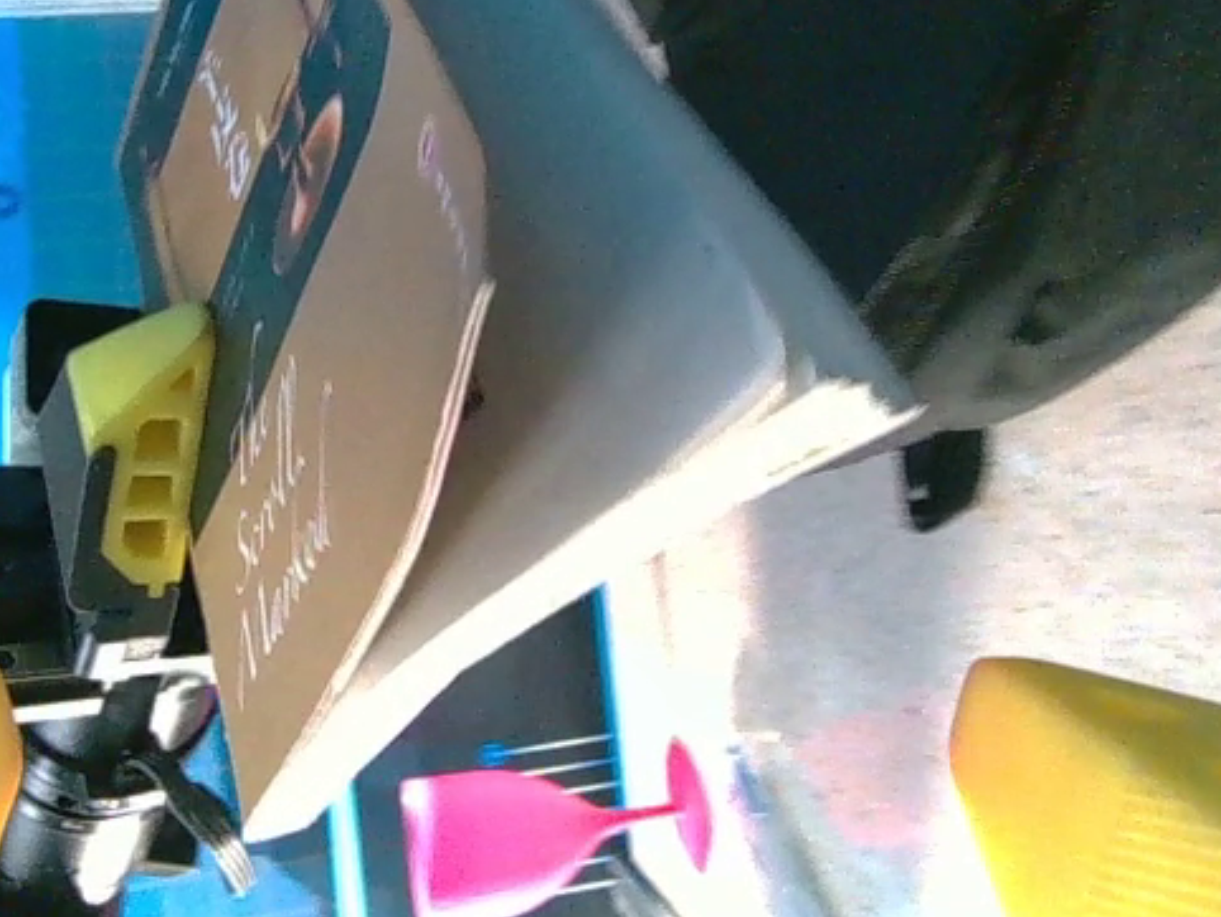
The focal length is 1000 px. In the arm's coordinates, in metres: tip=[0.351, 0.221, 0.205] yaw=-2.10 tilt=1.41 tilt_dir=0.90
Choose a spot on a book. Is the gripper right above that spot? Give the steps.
Book: at (416, 363)
Where the gripper would land: right of the image
Gap right in the image ~ -0.052 m
Gap up in the image ~ 0.017 m
Image right, in the arm's axes = (cos(yaw), sin(yaw)) = (cos(-2.10), sin(-2.10)) = (-0.505, -0.863)
Image up, in the arm's axes = (-sin(yaw), cos(yaw)) = (0.863, -0.505)
Move = gap right * image right + gap up * image up = -0.052 * (-0.505, -0.863) + 0.017 * (0.863, -0.505) = (0.041, 0.036) m
Goal = tip + move = (0.351, 0.221) + (0.041, 0.036) = (0.392, 0.257) m
Distance to move = sqrt(0.041**2 + 0.036**2) = 0.055 m
Lined up (within 0.02 m)? 0.055 >= 0.02, so no
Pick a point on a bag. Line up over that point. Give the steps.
Bag: at (920, 31)
Where the gripper would land: right of the image
Gap right in the image ~ -0.137 m
Gap up in the image ~ 0.059 m
Image right, in the arm's axes = (cos(yaw), sin(yaw)) = (cos(-2.10), sin(-2.10)) = (-0.505, -0.863)
Image up, in the arm's axes = (-sin(yaw), cos(yaw)) = (0.863, -0.505)
Move = gap right * image right + gap up * image up = -0.137 * (-0.505, -0.863) + 0.059 * (0.863, -0.505) = (0.120, 0.088) m
Goal = tip + move = (0.351, 0.221) + (0.120, 0.088) = (0.471, 0.309) m
Distance to move = sqrt(0.120**2 + 0.088**2) = 0.149 m
Lined up before the move (within 0.02 m)? 0.149 >= 0.02, so no
